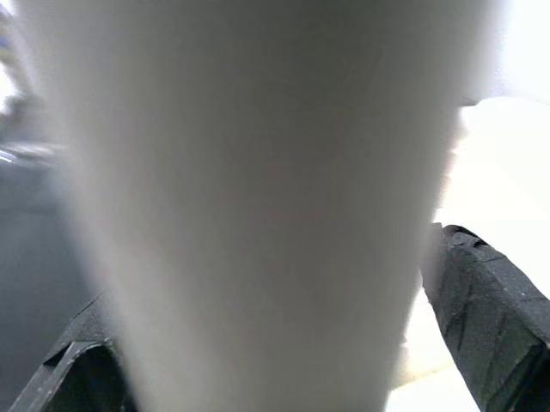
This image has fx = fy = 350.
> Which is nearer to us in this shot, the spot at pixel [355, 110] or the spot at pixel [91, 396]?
The spot at pixel [355, 110].
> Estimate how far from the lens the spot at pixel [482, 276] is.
71 mm.
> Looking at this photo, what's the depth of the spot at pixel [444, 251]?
82 mm.
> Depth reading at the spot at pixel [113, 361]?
64 mm.
